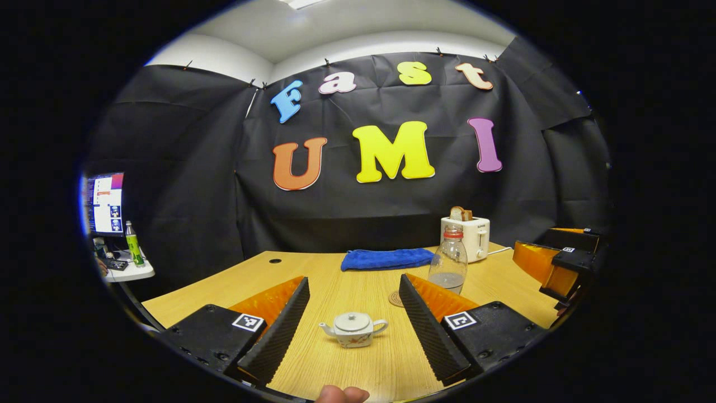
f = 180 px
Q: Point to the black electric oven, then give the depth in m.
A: not in view
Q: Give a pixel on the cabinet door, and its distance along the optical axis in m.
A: not in this picture
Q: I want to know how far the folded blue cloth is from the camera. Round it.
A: around 0.58 metres
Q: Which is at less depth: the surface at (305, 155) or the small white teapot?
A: the small white teapot
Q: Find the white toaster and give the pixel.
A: (472, 238)
